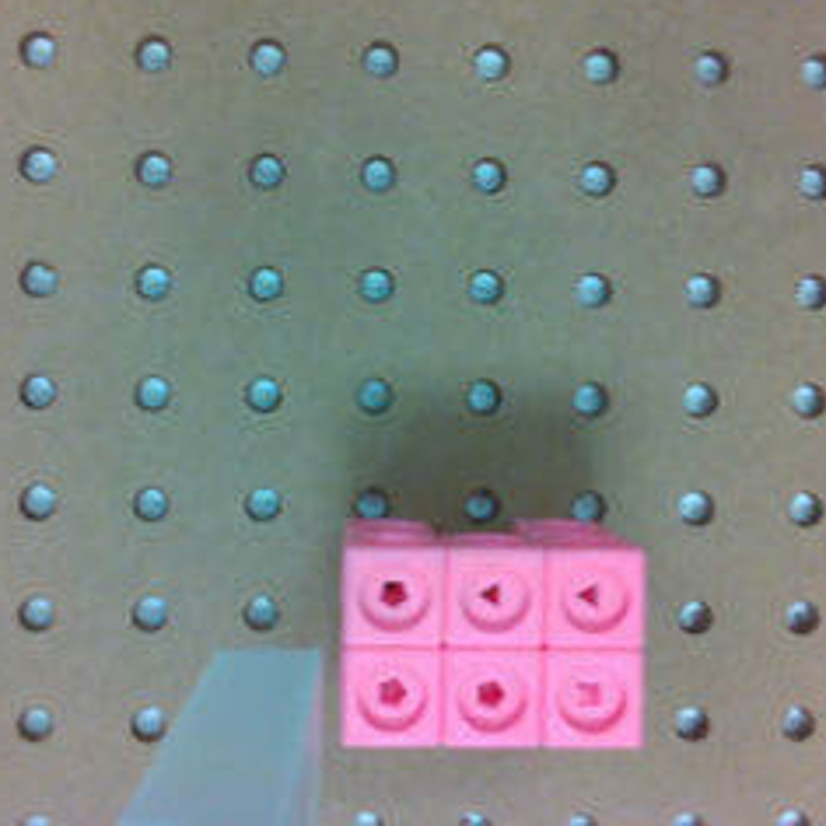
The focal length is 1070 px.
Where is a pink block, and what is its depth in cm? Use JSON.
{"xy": [386, 684], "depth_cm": 20.3}
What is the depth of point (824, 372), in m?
0.238
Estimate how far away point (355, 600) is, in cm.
19.7
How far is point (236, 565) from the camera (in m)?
0.233
